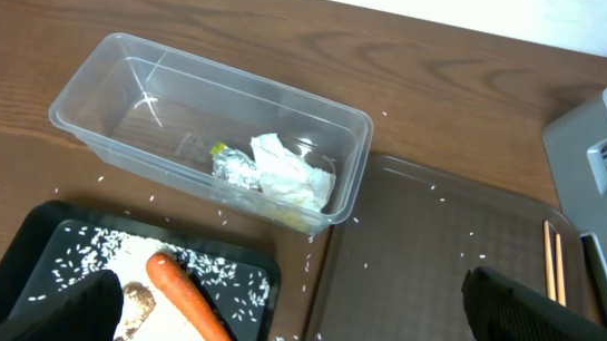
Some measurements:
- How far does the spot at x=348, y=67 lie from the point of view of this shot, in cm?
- Maybe 54.6 centimeters.
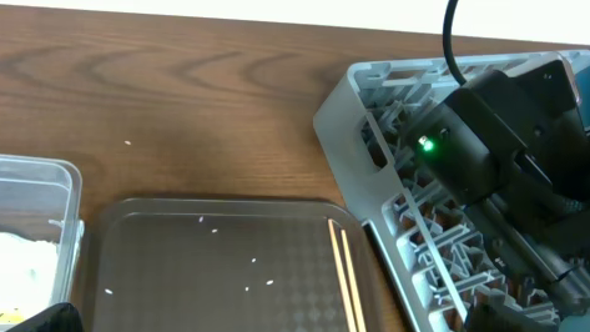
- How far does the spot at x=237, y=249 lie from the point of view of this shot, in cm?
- Maybe 43.0 centimeters.
